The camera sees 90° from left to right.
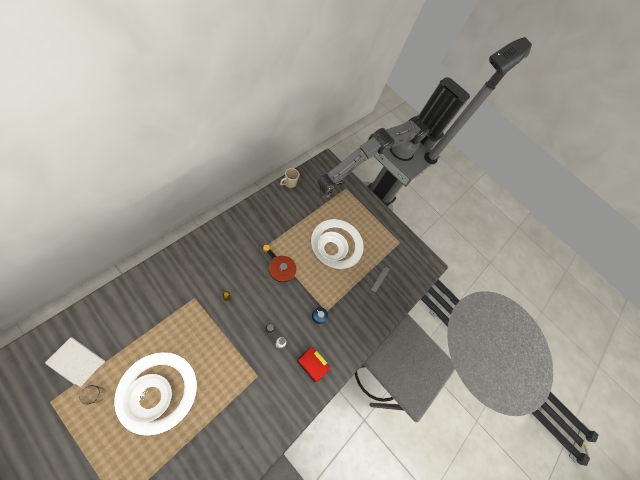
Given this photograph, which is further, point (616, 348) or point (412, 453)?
point (616, 348)

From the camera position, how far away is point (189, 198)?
222.3cm

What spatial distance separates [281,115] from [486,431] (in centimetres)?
267.7

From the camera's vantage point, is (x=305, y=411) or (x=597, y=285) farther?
(x=597, y=285)

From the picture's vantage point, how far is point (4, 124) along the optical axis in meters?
1.096

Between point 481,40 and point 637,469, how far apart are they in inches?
167.47

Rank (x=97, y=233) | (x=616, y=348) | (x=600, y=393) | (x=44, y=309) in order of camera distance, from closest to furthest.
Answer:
(x=97, y=233)
(x=44, y=309)
(x=600, y=393)
(x=616, y=348)

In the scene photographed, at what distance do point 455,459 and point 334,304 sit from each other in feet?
4.998

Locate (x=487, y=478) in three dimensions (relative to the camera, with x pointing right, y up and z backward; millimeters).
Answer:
(1126, -1603, -2144)

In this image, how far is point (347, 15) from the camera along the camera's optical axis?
1944 mm

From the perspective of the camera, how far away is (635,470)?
240.1 cm

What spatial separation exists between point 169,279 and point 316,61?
161.3 cm

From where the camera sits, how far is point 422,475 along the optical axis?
2064mm

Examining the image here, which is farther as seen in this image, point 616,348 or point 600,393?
point 616,348

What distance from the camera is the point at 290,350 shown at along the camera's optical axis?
4.856 feet

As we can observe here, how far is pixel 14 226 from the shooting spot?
4.658 feet

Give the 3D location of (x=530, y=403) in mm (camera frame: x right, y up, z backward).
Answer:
(706, -549, -1071)

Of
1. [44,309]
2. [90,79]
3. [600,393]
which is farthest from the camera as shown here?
[600,393]

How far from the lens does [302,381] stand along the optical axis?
143.5cm

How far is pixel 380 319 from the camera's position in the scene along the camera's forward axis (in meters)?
1.645

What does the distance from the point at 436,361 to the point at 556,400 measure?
1494mm

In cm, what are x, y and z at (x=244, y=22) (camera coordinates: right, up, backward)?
(-34.7, 100.0, -146.6)

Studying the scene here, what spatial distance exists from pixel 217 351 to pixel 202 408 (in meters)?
0.223
